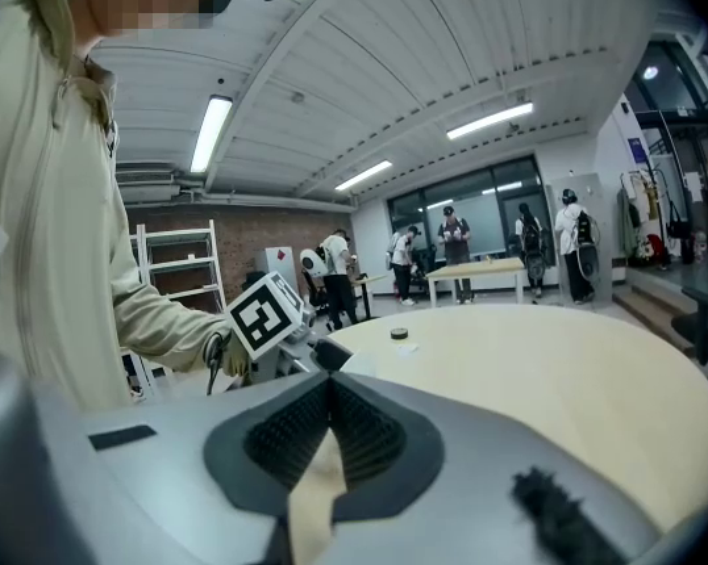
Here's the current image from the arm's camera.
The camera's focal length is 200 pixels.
Operator: Depth estimate for the point at column 415, row 199, please. Report lengths in feet.
Robot: 14.3 feet.
Operator: Which one's nearer, the point at column 449, row 158 or the point at column 275, row 120?
Robot: The point at column 275, row 120.
Operator: How far away does the point at column 445, row 373 sit from the point where this was shot (feet)?
Robot: 1.3 feet.
Operator: Camera-to-point at column 342, row 267 range (feet)?
Robot: 9.2 feet.
Operator: Find the distance between the point at column 445, row 373 and the point at column 415, row 199. Report lengths in feet.
Robot: 15.3 feet.
Operator: Give the depth of the point at column 505, row 168 relative to the camera. Report lengths in feet.
Robot: 10.4 feet.
Operator: Would the point at column 241, row 149 be more than 3.2 feet from the camera in this shot?
Robot: Yes.
